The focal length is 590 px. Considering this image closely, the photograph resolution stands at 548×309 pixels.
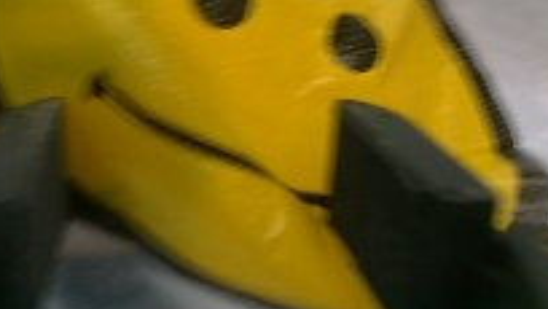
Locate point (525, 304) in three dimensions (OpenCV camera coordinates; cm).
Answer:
(2.6, 1.6, 6.7)

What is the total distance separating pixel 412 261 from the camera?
0.262 feet

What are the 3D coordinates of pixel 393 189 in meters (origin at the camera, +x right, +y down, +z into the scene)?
(0.015, 0.004, 0.081)

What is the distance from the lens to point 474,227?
7.5 cm

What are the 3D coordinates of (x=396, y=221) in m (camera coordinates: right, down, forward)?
(0.016, 0.009, 0.082)

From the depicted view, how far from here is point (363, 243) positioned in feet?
0.305

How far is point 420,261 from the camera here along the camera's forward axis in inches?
3.07

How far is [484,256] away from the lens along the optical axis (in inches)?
3.02

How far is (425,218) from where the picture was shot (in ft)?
0.248

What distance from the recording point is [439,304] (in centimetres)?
7.9

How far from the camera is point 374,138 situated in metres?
0.087

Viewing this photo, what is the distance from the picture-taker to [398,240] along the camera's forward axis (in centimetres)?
8.2
